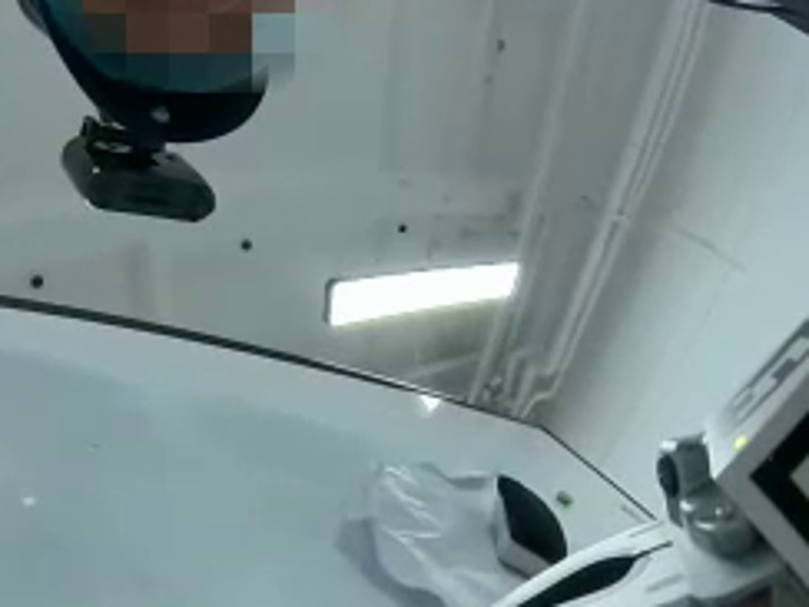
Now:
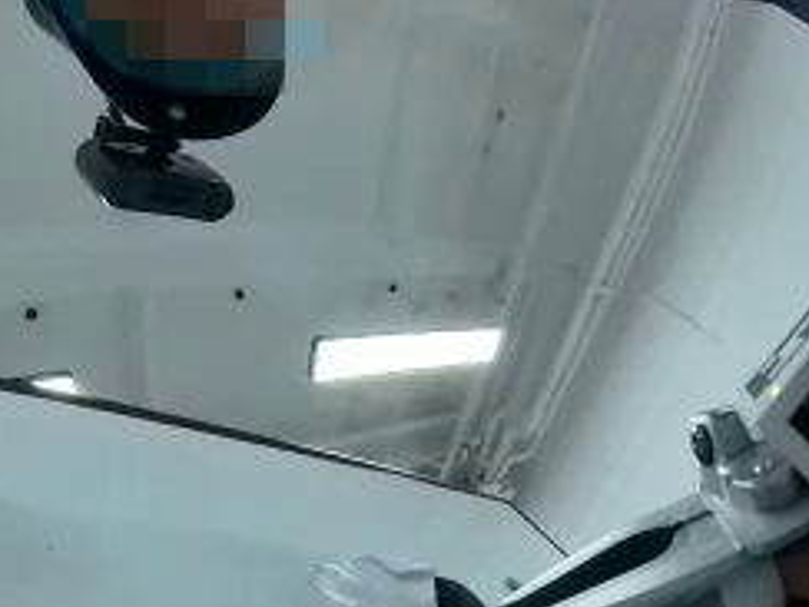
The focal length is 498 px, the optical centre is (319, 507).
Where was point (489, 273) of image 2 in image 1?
[501, 208]
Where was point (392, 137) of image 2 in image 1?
[393, 73]
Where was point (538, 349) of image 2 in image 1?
[556, 283]
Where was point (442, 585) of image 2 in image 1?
[507, 486]
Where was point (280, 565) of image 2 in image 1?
[338, 469]
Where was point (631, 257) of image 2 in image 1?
[647, 184]
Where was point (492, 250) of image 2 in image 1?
[502, 184]
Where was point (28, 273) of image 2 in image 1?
[32, 238]
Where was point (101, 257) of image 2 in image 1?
[104, 217]
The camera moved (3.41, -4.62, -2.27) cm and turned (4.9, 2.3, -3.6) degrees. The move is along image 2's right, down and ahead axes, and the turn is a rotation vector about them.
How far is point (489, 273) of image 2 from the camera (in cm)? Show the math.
Match in image 1: (501, 208)
Lens distortion: too large to triangulate
Estimated depth ≈ 343.4 cm
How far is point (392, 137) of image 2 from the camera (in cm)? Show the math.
Match in image 1: (393, 73)
Lens distortion: too large to triangulate
Estimated depth ≈ 242.6 cm
